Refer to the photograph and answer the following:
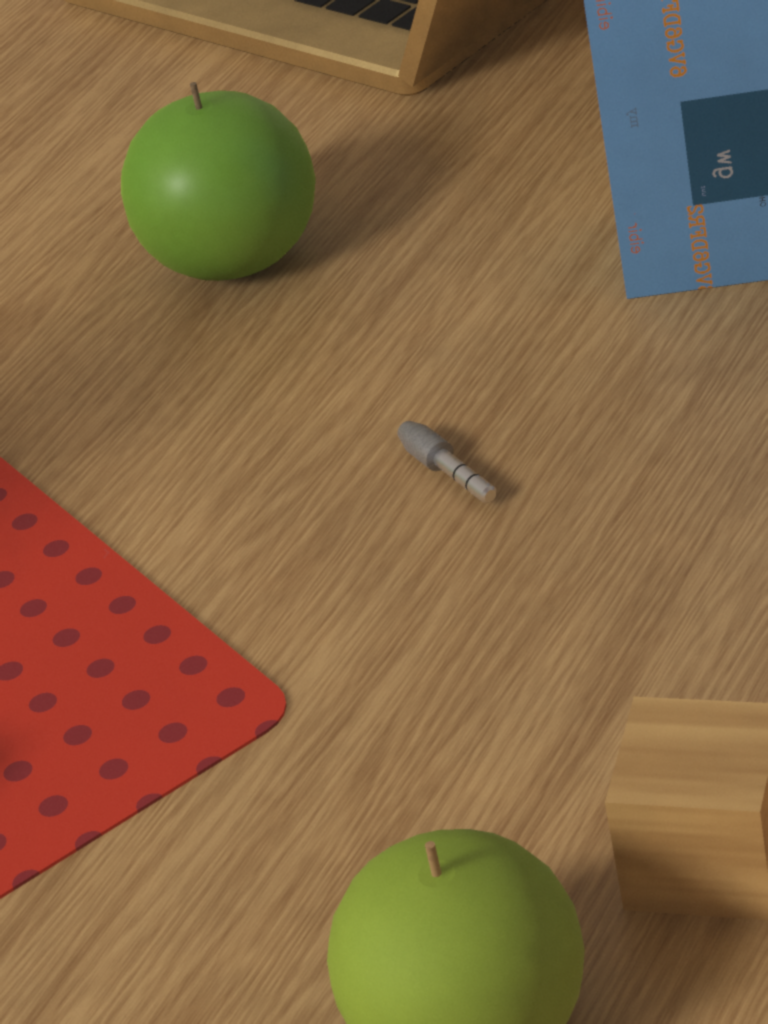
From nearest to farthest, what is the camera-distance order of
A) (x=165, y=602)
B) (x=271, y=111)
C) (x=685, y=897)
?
(x=685, y=897) < (x=165, y=602) < (x=271, y=111)

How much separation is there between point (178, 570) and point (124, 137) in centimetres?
29.8

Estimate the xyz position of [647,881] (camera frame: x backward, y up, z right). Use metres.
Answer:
(-0.715, -0.099, 0.070)

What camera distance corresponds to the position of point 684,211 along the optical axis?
3.053 feet

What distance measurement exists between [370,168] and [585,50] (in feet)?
0.37

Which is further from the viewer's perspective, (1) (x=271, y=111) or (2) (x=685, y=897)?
(1) (x=271, y=111)

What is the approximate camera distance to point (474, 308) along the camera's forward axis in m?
0.97

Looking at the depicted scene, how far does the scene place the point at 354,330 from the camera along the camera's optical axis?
0.97 m

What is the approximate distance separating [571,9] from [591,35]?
250mm

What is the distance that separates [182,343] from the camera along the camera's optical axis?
3.225 feet

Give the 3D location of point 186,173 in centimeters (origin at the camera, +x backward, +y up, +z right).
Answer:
(-96.7, 12.2, -7.1)

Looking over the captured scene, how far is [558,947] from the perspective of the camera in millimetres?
661

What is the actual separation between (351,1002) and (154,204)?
396 millimetres

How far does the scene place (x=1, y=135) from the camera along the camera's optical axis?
1134 millimetres

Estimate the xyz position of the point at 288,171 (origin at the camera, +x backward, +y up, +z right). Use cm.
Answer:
(-97.8, 12.4, -3.5)

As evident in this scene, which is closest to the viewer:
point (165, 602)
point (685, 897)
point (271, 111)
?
point (685, 897)

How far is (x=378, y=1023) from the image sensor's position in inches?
25.94

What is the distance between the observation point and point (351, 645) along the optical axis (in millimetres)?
831

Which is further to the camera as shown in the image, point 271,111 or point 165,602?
point 271,111

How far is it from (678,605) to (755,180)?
18.0 centimetres

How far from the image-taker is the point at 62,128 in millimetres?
1130
